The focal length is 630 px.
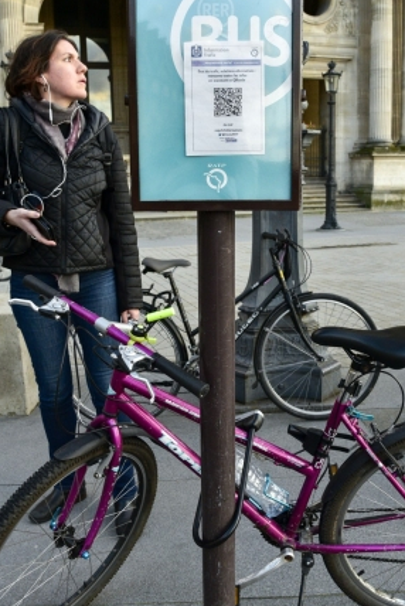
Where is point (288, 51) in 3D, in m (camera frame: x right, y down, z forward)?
(0.19, -0.56, 1.38)

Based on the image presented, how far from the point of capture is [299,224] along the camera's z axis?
4.45m

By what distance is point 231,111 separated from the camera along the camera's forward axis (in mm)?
1395

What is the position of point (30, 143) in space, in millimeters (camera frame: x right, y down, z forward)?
(-689, -639, 2525)

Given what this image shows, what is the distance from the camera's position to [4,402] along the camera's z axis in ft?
13.8

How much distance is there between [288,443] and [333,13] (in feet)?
72.7

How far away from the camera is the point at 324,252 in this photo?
39.1 ft

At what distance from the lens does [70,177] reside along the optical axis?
253 centimetres

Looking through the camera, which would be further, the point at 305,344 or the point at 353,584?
the point at 305,344

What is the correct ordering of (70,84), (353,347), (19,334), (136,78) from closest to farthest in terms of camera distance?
(136,78) → (353,347) → (70,84) → (19,334)

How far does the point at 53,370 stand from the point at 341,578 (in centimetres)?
143

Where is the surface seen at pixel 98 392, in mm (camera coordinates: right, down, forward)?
(-463, 400, 2820)

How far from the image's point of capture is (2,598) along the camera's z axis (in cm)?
232

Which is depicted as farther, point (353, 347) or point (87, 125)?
point (87, 125)

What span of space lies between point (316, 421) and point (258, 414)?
2155mm

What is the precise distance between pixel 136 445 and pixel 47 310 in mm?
566

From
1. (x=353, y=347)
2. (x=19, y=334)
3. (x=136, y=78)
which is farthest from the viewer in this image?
(x=19, y=334)

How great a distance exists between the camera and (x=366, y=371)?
6.73 ft

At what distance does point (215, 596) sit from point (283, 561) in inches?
17.8

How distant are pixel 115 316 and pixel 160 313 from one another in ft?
2.66

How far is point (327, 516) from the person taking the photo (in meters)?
2.12

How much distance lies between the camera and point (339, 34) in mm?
22456

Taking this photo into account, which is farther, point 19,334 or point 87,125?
point 19,334
